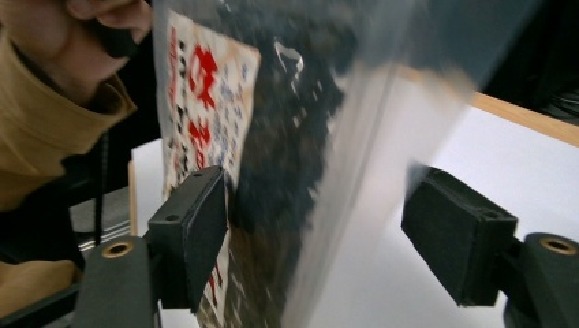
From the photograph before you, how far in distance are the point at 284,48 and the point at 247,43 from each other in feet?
0.068

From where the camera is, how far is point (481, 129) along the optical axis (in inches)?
15.94

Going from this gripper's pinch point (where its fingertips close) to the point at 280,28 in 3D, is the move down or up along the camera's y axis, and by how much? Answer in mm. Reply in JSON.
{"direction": "up", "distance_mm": 50}

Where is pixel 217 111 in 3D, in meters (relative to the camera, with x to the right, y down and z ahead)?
(-0.032, -0.023, 0.132)

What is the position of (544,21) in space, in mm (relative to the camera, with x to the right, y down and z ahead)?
(1032, -578, 1196)

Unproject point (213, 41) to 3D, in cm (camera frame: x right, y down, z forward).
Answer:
(-3.2, -5.2, 12.6)

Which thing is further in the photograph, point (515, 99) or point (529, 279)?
point (515, 99)

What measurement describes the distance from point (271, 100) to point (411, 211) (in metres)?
0.059

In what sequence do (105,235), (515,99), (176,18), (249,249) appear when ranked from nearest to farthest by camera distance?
(249,249), (176,18), (105,235), (515,99)

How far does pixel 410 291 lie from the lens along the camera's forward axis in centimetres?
25.0

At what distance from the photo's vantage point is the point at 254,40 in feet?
0.346

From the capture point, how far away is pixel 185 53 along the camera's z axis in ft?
0.488

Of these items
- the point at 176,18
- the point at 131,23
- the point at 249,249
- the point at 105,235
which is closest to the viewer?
the point at 249,249

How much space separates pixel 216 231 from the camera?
0.100m

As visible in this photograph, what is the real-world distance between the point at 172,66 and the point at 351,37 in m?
0.119

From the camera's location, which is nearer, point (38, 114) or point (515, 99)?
point (38, 114)

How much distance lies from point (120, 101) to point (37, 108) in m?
0.069

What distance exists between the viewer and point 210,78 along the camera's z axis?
0.436 feet

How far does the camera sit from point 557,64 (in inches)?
52.68

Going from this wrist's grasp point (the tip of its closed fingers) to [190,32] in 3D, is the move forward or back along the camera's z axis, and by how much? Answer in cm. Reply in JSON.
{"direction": "forward", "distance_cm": 2.9}

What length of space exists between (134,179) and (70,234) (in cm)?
15.8

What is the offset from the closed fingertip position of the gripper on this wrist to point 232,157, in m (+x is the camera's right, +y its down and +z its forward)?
(-0.032, -0.009, 0.008)

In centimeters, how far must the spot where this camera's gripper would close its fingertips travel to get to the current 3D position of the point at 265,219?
2.3

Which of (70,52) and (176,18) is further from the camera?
(70,52)

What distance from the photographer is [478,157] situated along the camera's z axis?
0.363 metres

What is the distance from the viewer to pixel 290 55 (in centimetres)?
9.3

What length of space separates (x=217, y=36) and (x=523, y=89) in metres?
1.732
